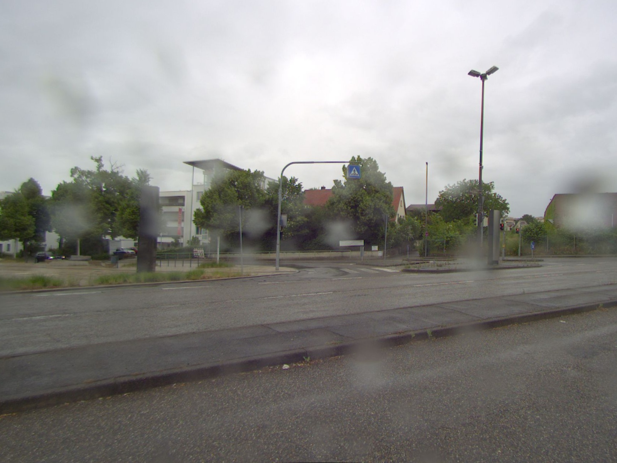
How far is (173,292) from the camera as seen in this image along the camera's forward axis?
9.88 m

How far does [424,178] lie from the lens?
4220cm

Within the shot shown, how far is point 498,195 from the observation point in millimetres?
76456

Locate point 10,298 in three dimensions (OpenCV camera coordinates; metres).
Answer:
(-6.69, 1.44, 8.87)

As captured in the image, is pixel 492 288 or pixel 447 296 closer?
pixel 447 296

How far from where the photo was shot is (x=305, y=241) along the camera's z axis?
1880 inches

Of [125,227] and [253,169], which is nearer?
[125,227]

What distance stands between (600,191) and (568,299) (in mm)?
76269

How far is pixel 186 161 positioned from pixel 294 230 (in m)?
33.4

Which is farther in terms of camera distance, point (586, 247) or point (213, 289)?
point (586, 247)

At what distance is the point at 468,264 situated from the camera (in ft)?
60.1

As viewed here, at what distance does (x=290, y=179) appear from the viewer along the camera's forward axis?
67606 millimetres

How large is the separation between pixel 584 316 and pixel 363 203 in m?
35.5

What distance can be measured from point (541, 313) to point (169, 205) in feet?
264

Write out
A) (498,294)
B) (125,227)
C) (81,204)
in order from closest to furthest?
(498,294) → (125,227) → (81,204)

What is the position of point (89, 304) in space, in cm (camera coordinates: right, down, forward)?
(-456, 147, 814)

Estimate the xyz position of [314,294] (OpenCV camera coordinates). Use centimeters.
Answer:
(15, 153, 955)

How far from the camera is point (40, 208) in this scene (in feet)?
225

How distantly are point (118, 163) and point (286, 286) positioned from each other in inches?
2371

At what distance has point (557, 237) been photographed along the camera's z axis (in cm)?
3816

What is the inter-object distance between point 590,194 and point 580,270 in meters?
65.9

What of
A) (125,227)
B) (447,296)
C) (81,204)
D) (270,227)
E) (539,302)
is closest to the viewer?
(539,302)

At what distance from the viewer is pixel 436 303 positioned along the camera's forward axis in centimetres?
741
